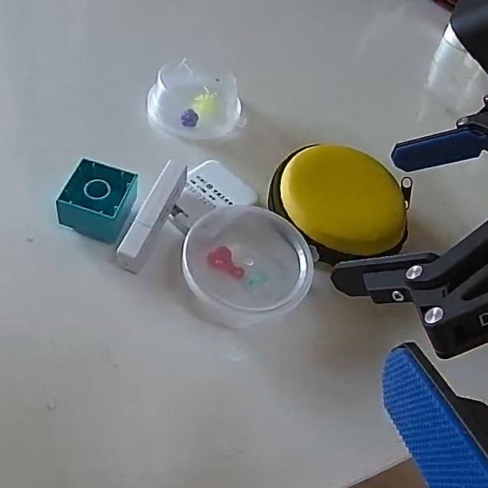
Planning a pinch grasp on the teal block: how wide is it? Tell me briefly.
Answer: It's about 35 mm across.
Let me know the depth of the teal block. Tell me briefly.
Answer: I'd estimate 237 mm.
